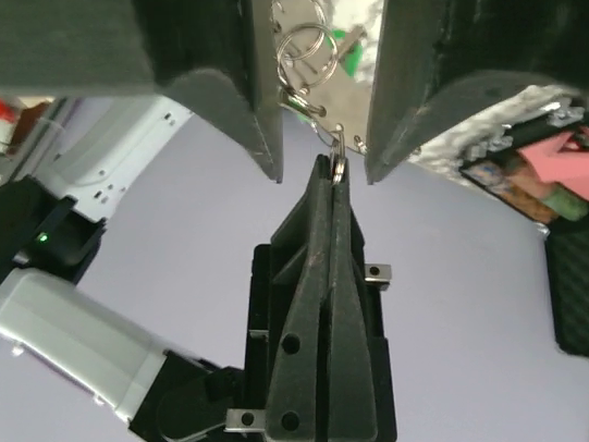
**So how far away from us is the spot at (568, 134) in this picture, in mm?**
513 millimeters

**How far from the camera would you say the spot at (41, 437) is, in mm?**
590 millimeters

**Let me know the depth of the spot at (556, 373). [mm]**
737 millimeters

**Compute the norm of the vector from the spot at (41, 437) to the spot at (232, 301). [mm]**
317 millimeters

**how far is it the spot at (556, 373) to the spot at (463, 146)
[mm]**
447 millimeters

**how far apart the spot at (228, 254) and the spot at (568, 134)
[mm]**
518 millimeters

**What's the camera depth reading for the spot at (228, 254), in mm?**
713 millimeters

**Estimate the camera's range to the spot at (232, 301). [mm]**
692 millimeters

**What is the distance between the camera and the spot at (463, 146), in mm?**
654 millimeters

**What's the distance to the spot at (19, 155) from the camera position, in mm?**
679 millimeters

